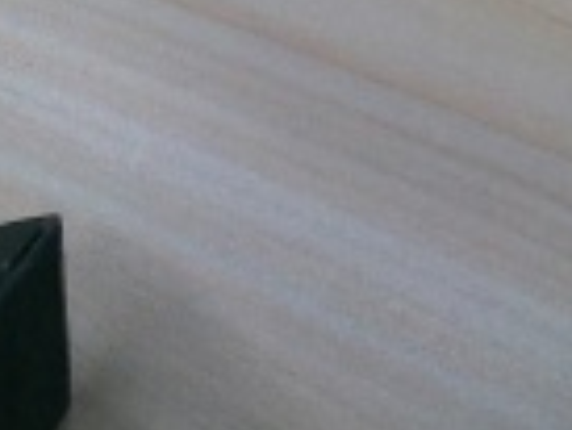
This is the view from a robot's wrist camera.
What depth does the camera see point column 290, row 68 at? Roughly is fine. Reply in plain English. Somewhere near 13 centimeters.
What depth does the camera see point column 31, row 407 at? Roughly is fine. Reply in plain English. Somewhere near 8 centimeters.
What depth does the camera see point column 156, row 294 at? Roughly is fine. Reply in plain English. Somewhere near 11 centimeters.
What depth does the camera see point column 114, row 77 at? Roughly is fine. Reply in plain English. Somewhere near 12 centimeters.
